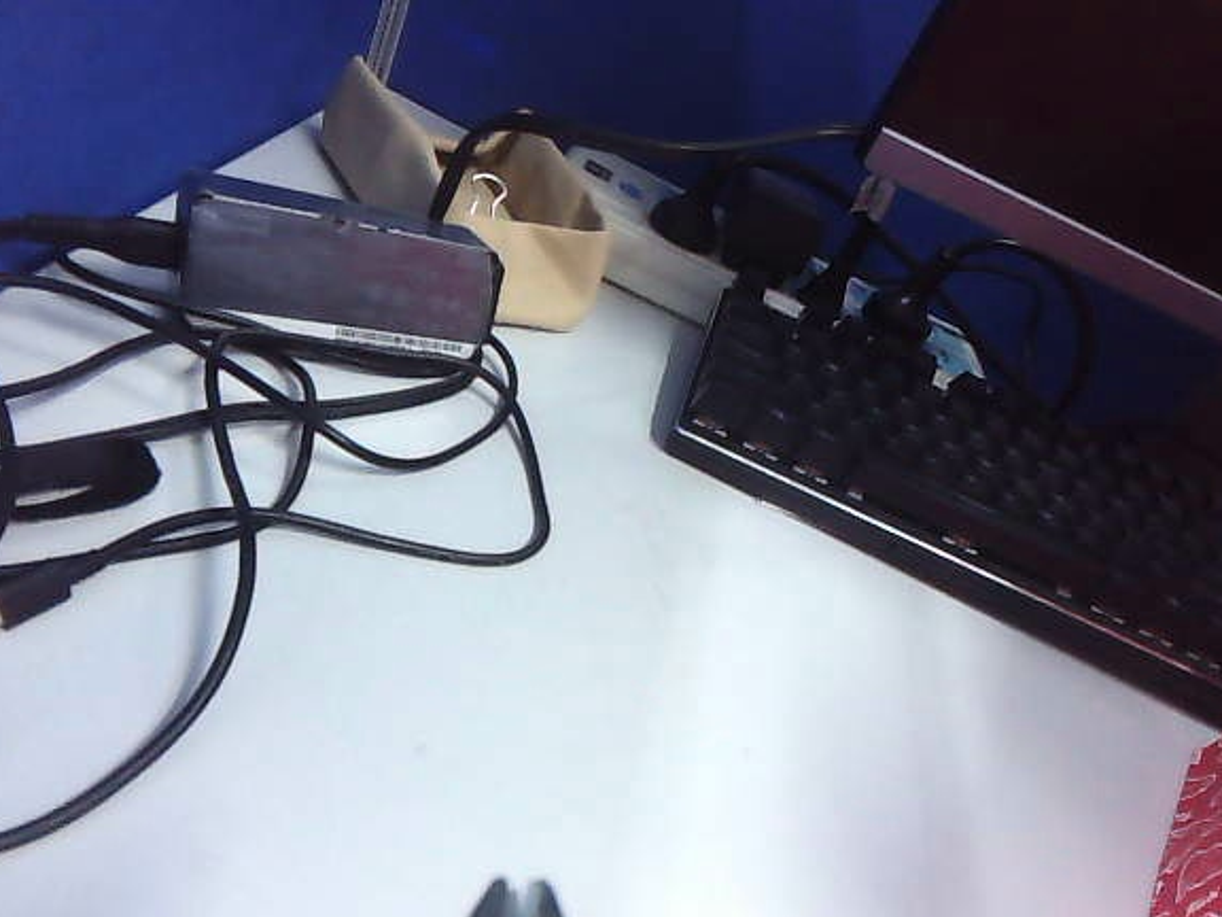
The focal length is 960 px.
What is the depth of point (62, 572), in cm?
23.7
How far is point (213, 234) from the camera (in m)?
0.317
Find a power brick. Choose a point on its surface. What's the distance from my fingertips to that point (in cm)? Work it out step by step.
Where the fingertips would meet: at (520, 898), depth ≈ 9.5 cm
Power brick: at (332, 274), depth ≈ 33.9 cm
Ahead = object depth - fingertip depth = 33.9 - 9.5 = 24.4 cm
Right of the fingertips ≈ -9.0 cm
Down from the fingertips ≈ -12.1 cm
Distance = √(ahead² + right² + down²) = √(24.4² + (-9.0)² + (-12.1)²) = 28.7 cm
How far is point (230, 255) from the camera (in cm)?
32.2
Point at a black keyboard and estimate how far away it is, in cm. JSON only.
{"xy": [979, 478], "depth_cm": 43.6}
